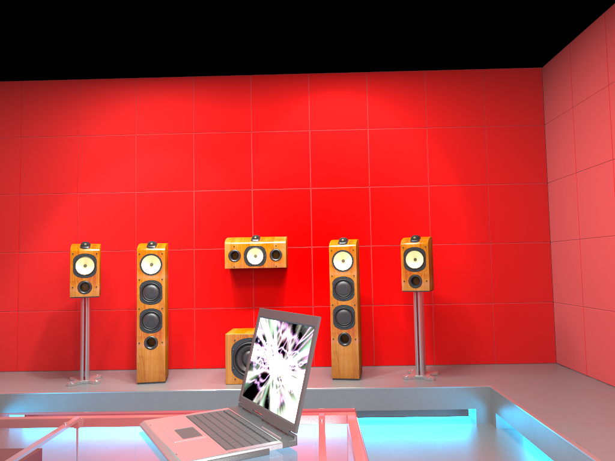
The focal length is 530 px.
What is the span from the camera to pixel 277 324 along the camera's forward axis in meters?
1.40

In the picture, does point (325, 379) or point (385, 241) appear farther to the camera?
point (385, 241)

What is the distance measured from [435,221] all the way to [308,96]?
1527mm

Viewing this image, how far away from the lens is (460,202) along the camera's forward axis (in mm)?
4499

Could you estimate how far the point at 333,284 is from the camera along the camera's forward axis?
3961 mm

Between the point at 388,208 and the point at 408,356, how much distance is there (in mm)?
1247

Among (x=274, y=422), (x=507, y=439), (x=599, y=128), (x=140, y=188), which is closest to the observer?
(x=274, y=422)

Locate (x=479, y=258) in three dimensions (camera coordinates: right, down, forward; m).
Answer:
(1.44, 0.23, 4.46)

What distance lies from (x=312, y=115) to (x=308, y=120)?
0.17 feet

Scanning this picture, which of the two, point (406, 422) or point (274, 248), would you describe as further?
point (274, 248)

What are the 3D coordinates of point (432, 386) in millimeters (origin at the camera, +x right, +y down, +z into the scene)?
(849, 1066, 3629)

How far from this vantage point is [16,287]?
14.8ft

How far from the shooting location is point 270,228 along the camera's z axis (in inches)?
178

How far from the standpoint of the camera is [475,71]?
4.57 metres

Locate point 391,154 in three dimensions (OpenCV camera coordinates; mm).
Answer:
(719, -647, 4535)

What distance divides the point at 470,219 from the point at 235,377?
231 centimetres

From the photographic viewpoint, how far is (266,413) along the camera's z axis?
1.31 m

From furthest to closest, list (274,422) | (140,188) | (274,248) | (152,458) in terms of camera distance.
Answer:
(140,188), (274,248), (274,422), (152,458)

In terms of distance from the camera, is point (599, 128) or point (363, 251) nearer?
point (599, 128)

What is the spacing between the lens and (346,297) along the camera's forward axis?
12.9 ft

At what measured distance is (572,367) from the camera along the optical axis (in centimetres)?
412

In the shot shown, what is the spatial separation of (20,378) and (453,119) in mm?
4115

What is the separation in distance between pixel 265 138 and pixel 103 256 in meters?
1.71
